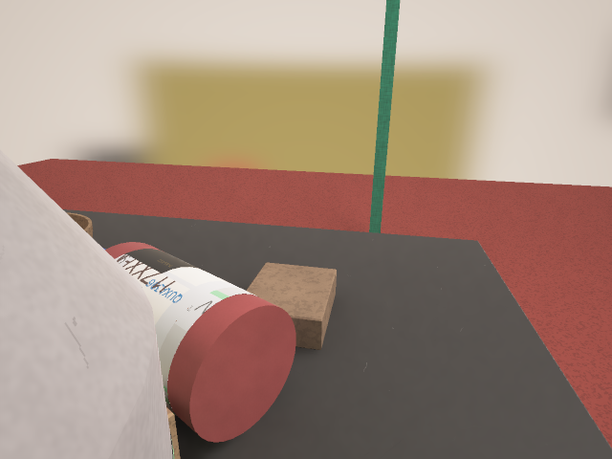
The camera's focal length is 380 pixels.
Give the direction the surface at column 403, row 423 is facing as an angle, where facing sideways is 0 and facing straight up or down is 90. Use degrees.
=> 90
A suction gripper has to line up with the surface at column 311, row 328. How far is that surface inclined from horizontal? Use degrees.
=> 90
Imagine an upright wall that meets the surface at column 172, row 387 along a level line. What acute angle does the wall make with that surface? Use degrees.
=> 10
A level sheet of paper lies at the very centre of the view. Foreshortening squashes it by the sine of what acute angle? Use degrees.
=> 20
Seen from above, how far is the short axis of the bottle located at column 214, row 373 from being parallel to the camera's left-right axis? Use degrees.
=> 51
